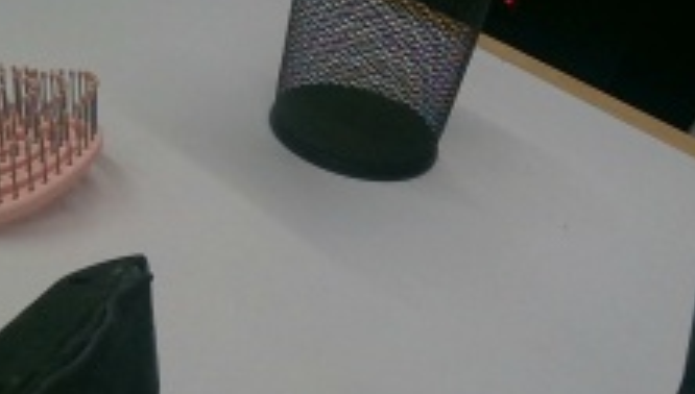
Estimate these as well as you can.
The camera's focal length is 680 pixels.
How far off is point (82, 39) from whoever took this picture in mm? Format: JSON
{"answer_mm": 357}
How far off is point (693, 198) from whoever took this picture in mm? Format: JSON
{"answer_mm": 368}
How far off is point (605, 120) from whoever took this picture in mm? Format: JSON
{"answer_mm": 436}
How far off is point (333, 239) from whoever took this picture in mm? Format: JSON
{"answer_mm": 263}
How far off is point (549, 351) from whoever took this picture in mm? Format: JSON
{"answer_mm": 235}
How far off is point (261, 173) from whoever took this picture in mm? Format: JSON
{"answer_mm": 289}
